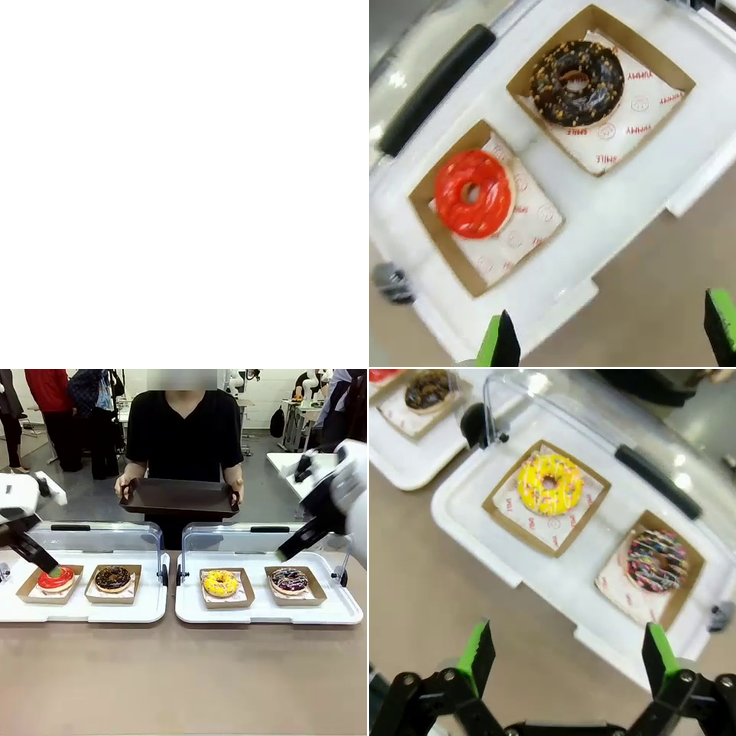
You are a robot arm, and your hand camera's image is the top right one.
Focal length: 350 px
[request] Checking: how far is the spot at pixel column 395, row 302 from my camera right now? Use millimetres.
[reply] 354 millimetres
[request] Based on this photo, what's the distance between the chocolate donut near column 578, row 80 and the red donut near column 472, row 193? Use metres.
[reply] 0.157 metres
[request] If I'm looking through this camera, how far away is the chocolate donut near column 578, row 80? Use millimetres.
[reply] 339 millimetres
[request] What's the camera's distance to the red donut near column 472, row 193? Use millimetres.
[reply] 360 millimetres
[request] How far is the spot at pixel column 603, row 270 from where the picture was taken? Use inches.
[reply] 13.4 inches
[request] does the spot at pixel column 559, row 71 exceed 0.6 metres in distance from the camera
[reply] no
